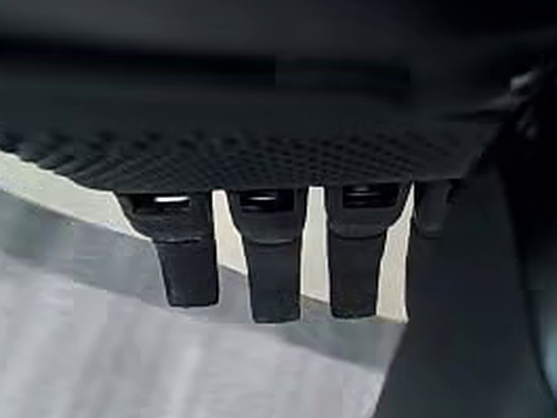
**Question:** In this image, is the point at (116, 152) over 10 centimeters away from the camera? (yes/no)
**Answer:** no

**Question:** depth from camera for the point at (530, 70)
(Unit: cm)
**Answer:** 6.2 centimeters

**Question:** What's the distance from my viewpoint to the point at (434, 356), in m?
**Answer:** 0.074 meters

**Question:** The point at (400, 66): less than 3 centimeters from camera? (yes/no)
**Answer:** no

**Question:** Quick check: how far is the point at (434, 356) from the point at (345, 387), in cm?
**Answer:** 61.4 centimeters

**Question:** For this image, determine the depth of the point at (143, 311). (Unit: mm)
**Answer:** 642 millimeters

